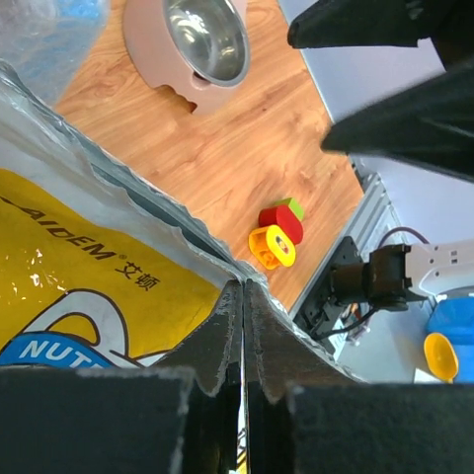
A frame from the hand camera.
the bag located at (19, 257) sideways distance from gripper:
Left: 7.4cm.
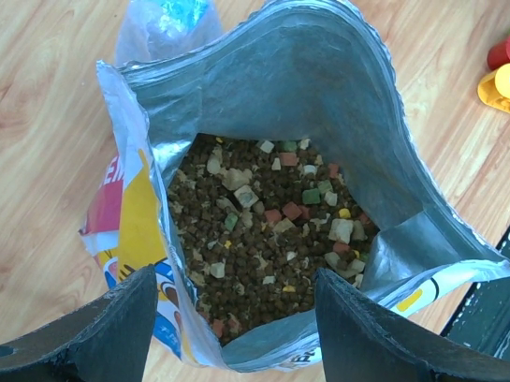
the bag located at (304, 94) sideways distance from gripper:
Right: 4.6cm.
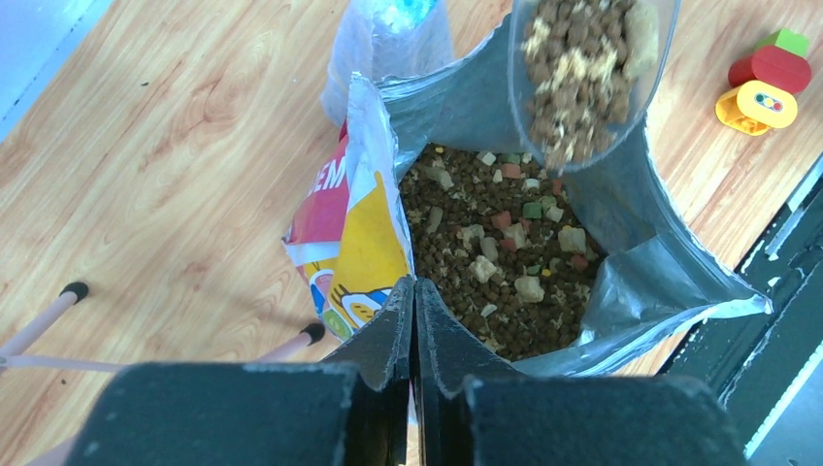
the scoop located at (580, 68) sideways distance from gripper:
Right: 6.1cm.
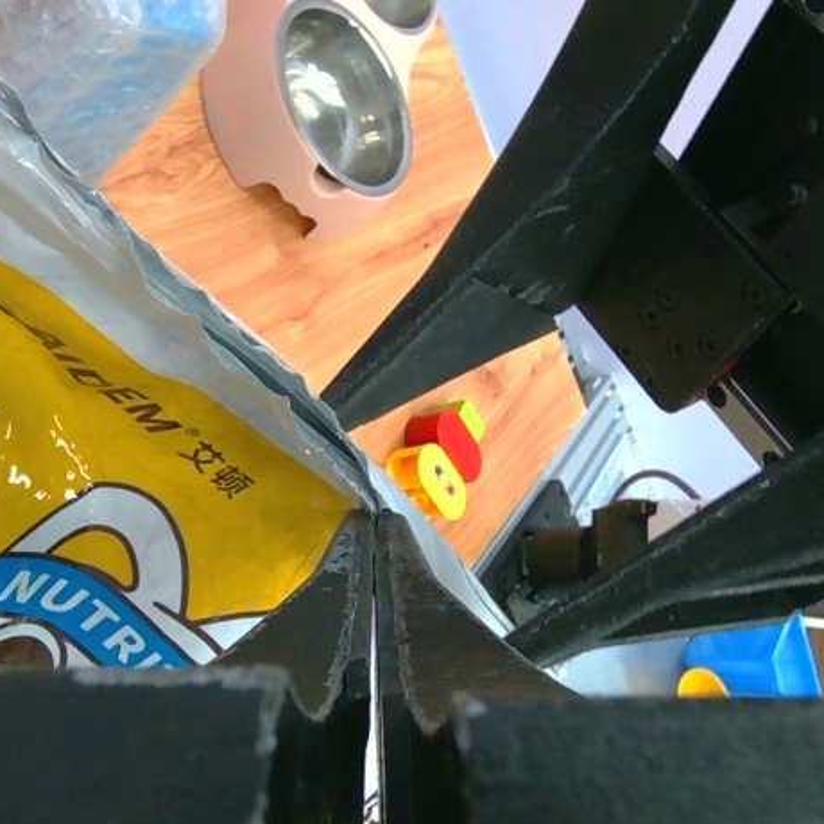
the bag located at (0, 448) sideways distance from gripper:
Left: 7.3cm.
